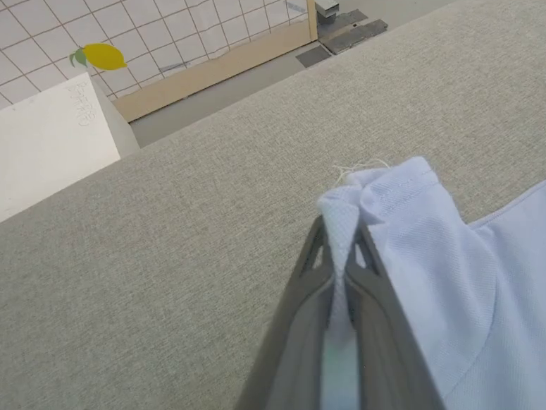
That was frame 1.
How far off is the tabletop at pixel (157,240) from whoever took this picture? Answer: about 208 millimetres
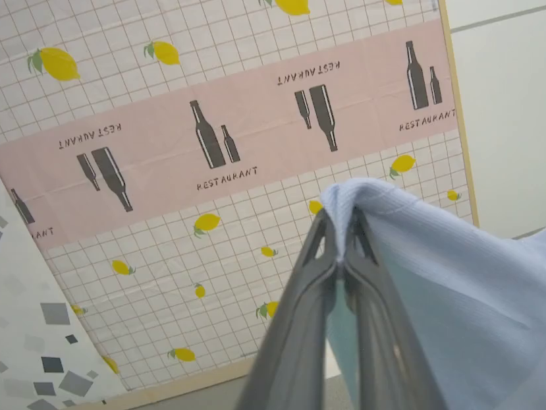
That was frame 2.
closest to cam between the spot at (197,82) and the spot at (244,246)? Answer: the spot at (197,82)
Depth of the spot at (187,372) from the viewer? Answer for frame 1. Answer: about 167 millimetres
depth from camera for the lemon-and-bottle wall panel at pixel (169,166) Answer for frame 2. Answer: about 902 millimetres
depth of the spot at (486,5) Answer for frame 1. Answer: about 279 millimetres
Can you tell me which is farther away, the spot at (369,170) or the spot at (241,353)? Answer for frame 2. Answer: the spot at (241,353)
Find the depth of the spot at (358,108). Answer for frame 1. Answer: about 234 millimetres
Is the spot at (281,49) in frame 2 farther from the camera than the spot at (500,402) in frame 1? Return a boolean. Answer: true
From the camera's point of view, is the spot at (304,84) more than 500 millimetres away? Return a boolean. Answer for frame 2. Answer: true
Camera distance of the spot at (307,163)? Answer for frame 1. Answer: about 216 millimetres
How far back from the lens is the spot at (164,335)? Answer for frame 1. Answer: about 178 millimetres
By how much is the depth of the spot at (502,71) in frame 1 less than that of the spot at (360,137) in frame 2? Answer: 632 millimetres
